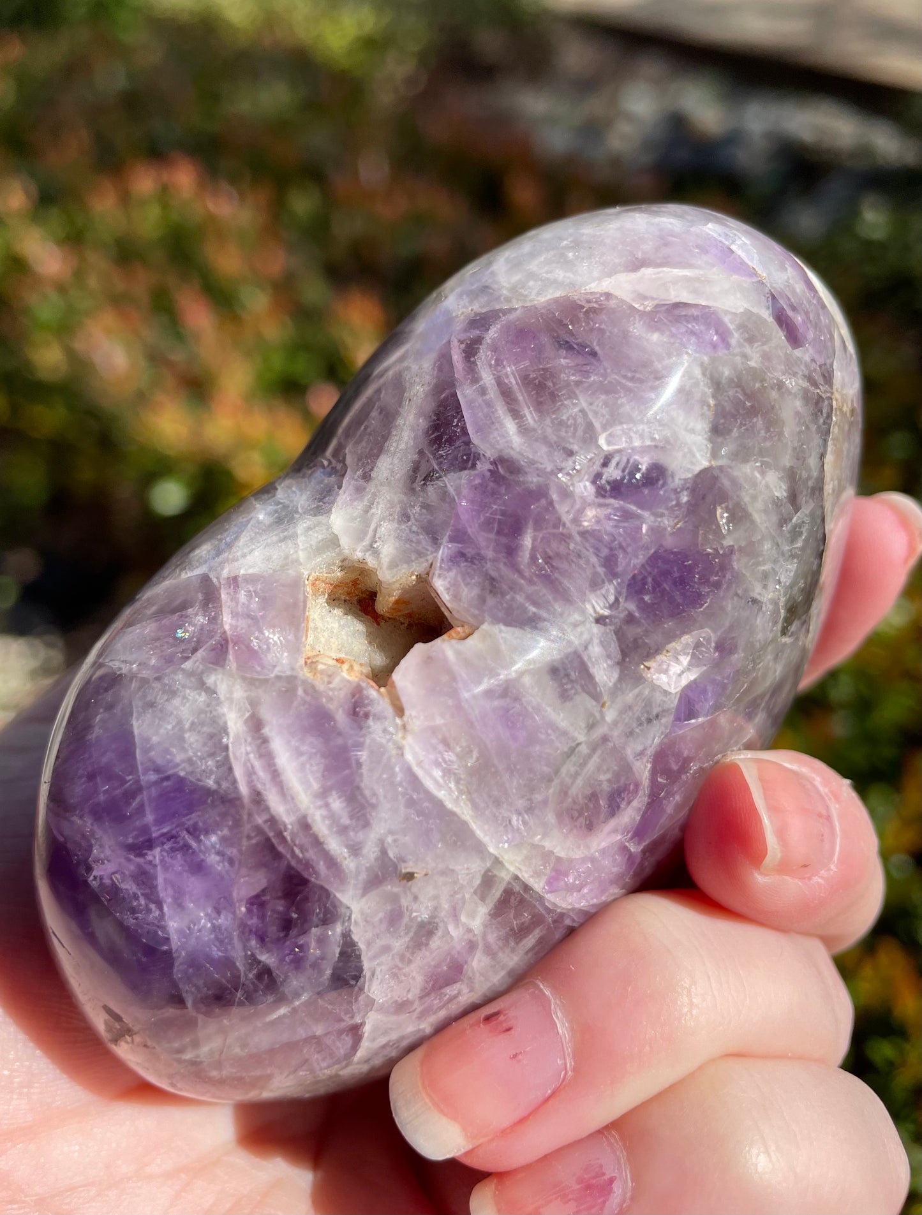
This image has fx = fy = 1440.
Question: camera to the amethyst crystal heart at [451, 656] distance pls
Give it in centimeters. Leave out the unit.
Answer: 10.9

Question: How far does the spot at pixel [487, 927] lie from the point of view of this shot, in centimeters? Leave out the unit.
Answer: 11.3

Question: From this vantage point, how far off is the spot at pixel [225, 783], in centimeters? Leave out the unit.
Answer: 10.8

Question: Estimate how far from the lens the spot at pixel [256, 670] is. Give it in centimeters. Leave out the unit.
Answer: 10.9

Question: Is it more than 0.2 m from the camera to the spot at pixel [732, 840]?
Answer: No

